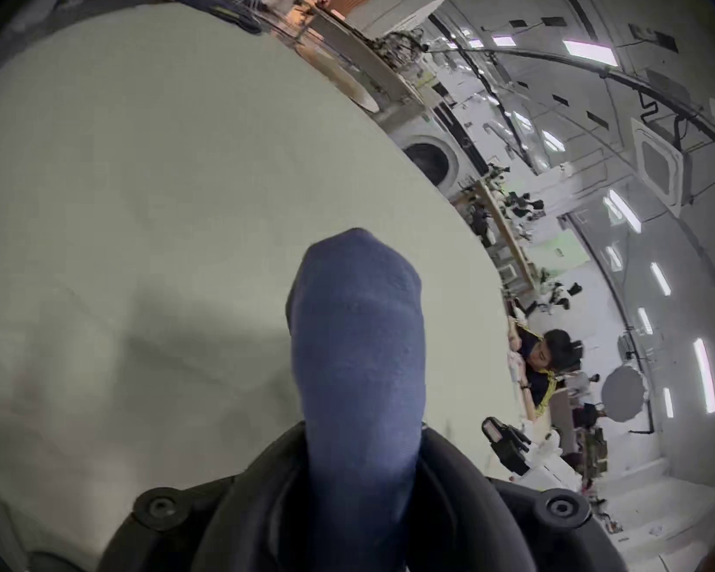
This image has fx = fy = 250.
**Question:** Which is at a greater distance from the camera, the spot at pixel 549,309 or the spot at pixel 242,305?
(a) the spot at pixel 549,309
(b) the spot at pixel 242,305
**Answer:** a

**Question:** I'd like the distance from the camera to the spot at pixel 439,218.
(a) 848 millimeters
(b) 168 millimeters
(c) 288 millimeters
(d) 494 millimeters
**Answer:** a

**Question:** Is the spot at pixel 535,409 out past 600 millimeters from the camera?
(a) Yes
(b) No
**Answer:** a

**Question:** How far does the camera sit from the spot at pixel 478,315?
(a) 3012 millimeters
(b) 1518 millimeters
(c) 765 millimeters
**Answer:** c

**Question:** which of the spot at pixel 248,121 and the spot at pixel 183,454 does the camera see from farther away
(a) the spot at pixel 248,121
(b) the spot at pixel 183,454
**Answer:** a

